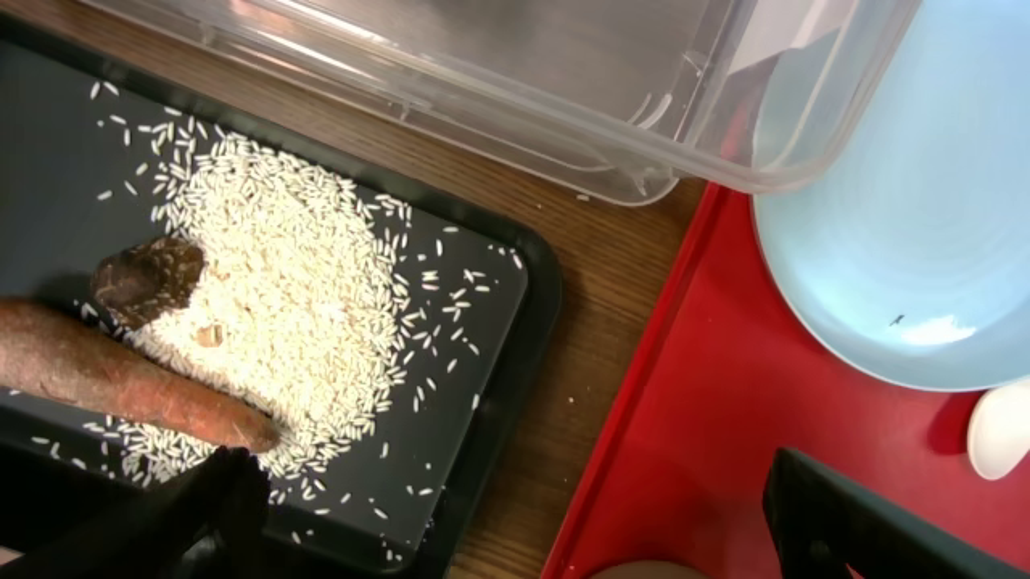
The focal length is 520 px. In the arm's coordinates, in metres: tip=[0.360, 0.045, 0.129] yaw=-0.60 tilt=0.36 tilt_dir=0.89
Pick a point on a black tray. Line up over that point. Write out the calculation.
Black tray: pixel (81, 227)
Spot straight below the gripper: (504, 338)
Offset right in the picture ≈ -0.175 m
Offset up in the picture ≈ 0.046 m
Picture right, in the arm's axes = (cos(yaw), sin(yaw)) = (cos(-0.60), sin(-0.60)) = (0.825, -0.565)
Picture up, in the arm's axes = (-sin(yaw), cos(yaw)) = (0.565, 0.825)
Move = offset right × picture right + offset up × picture up = -0.175 × (0.825, -0.565) + 0.046 × (0.565, 0.825) = (-0.118, 0.137) m
Goal = tip + move = (0.360, 0.045) + (-0.118, 0.137) = (0.242, 0.182) m
Length of the move = √((-0.118)² + 0.137²) = 0.181 m
Already lined up (within 0.02 m)? 0.181 ≥ 0.02, so no
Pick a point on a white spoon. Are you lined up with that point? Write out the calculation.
White spoon: pixel (1000, 425)
Spot straight below the gripper: (504, 338)
Offset right in the picture ≈ 0.223 m
Offset up in the picture ≈ -0.037 m
Picture right, in the arm's axes = (cos(yaw), sin(yaw)) = (cos(-0.60), sin(-0.60)) = (0.825, -0.565)
Picture up, in the arm's axes = (-sin(yaw), cos(yaw)) = (0.565, 0.825)
Move = offset right × picture right + offset up × picture up = 0.223 × (0.825, -0.565) + (-0.037) × (0.565, 0.825) = (0.163, -0.157) m
Goal = tip + move = (0.360, 0.045) + (0.163, -0.157) = (0.523, -0.112) m
Length of the move = √(0.163² + (-0.157)²) = 0.226 m
Lined up (within 0.02 m)? 0.226 ≥ 0.02, so no
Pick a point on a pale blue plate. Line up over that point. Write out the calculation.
Pale blue plate: pixel (895, 243)
Spot straight below the gripper: (504, 338)
Offset right in the picture ≈ 0.171 m
Offset up in the picture ≈ 0.043 m
Picture right, in the arm's axes = (cos(yaw), sin(yaw)) = (cos(-0.60), sin(-0.60)) = (0.825, -0.565)
Picture up, in the arm's axes = (-sin(yaw), cos(yaw)) = (0.565, 0.825)
Move = offset right × picture right + offset up × picture up = 0.171 × (0.825, -0.565) + 0.043 × (0.565, 0.825) = (0.165, -0.061) m
Goal = tip + move = (0.360, 0.045) + (0.165, -0.061) = (0.525, -0.016) m
Length of the move = √(0.165² + (-0.061)²) = 0.176 m
Already lined up (within 0.02 m)? 0.176 ≥ 0.02, so no
